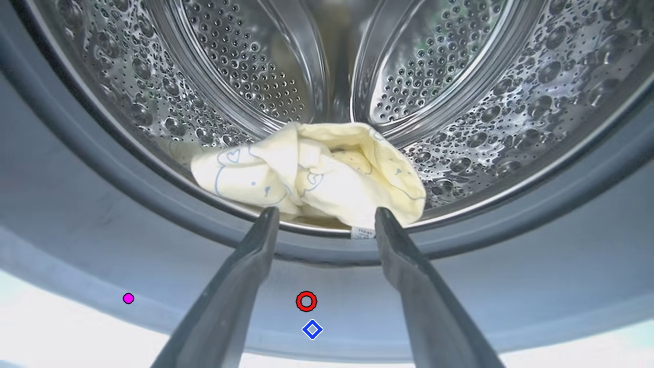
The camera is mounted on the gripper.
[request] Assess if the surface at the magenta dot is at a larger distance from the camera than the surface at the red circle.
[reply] nope
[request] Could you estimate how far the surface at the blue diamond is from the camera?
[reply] It's 13.3 cm away.
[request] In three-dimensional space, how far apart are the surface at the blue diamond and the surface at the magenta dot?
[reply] Around 9.0 cm, point to point.
